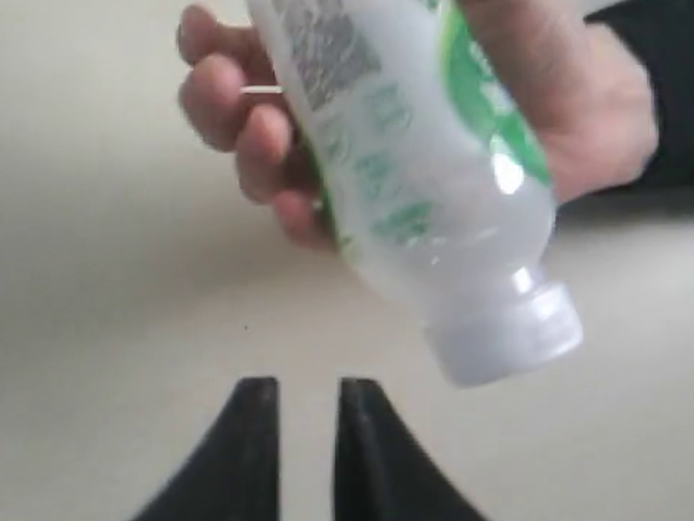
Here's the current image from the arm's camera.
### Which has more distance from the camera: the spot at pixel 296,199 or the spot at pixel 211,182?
The spot at pixel 211,182.

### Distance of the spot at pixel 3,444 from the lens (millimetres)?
294 millimetres.

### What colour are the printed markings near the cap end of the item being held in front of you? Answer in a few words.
Green

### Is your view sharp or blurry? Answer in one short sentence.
The view is blurry, with soft edges and little fine detail.

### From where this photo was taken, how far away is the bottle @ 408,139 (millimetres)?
158 millimetres.

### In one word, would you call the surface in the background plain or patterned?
Plain

